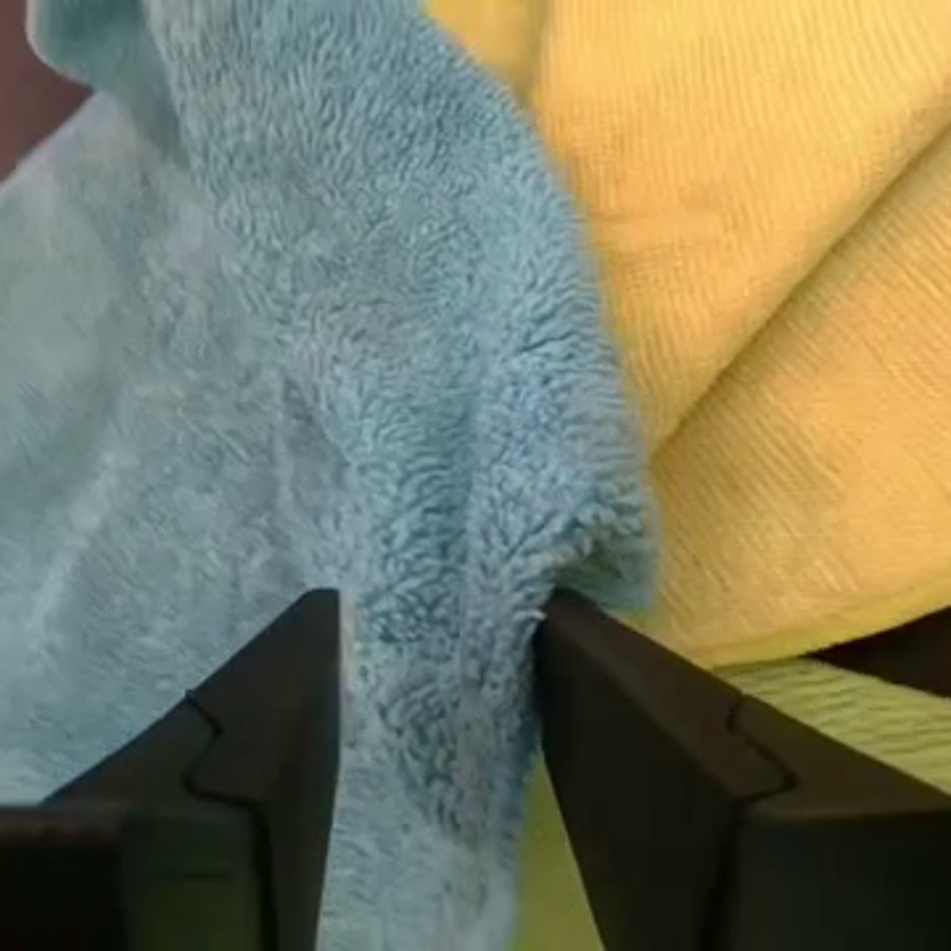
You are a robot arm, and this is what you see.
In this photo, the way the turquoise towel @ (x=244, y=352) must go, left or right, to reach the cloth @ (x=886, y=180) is right.
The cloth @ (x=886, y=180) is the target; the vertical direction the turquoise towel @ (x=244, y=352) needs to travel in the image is up.
